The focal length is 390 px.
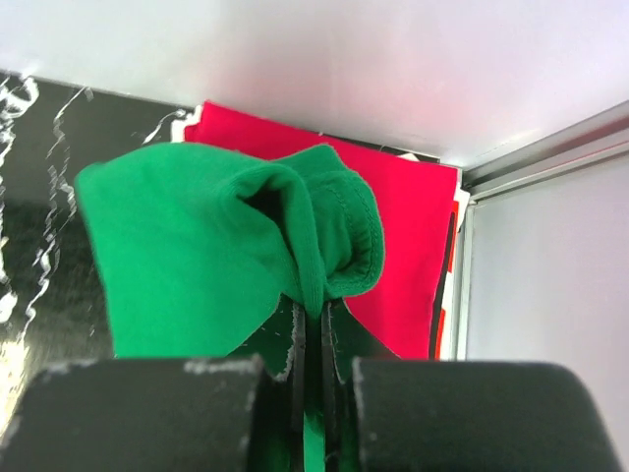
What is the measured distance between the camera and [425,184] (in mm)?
342

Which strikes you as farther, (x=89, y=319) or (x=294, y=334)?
(x=89, y=319)

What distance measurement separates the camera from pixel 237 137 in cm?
31.4

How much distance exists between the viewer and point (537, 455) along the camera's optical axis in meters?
0.03

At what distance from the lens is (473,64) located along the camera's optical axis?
22.9 centimetres

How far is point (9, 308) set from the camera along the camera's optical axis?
11.41 inches

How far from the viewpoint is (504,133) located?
12.56 inches

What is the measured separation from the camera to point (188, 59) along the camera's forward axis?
25.9 cm

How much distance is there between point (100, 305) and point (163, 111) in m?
0.17

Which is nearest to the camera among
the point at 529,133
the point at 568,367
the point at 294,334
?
the point at 294,334

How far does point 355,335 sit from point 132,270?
5.13 inches

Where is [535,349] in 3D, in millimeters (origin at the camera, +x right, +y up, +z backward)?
(183, -92, -322)

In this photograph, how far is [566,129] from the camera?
0.30 meters

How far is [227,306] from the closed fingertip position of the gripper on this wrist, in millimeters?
34

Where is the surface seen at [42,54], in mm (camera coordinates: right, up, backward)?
(-198, 133, -274)

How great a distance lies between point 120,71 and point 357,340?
293mm

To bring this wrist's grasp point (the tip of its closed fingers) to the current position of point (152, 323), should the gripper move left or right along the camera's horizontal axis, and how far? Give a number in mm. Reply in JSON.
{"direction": "left", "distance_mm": 74}

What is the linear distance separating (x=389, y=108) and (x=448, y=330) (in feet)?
0.83

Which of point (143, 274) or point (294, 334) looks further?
point (143, 274)

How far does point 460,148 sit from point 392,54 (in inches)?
6.38

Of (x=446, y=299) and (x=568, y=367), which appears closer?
(x=568, y=367)

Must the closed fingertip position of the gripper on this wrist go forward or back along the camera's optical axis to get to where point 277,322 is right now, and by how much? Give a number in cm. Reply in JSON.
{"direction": "back", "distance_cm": 4.8}

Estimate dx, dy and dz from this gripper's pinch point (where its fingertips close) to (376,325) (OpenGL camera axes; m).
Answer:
(0.051, -0.053, -0.175)

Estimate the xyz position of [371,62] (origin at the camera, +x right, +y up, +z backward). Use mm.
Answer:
(33, 111, -240)

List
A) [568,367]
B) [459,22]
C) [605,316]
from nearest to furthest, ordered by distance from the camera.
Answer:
[459,22]
[605,316]
[568,367]

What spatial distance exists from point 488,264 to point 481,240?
0.103 feet

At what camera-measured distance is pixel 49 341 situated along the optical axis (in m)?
0.29
